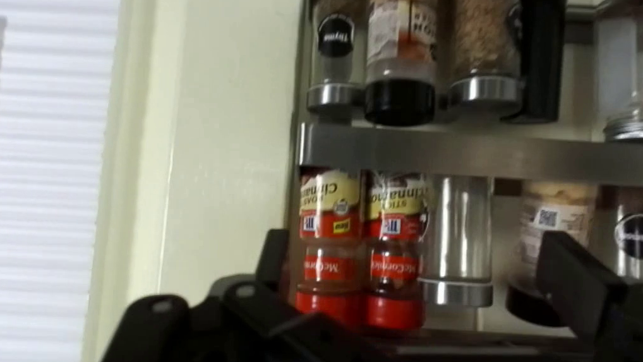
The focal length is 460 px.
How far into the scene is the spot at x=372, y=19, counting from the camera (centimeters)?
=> Roughly 29.2 cm.
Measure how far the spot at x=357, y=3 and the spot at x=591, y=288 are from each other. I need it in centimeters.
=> Roughly 24.9 cm.
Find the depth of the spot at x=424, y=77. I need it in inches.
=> Roughly 11.0 in.
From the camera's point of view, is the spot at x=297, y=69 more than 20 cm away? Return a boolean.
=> True
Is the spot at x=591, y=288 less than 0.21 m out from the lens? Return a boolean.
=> True
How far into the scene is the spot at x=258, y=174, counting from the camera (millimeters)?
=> Roughly 327 mm.
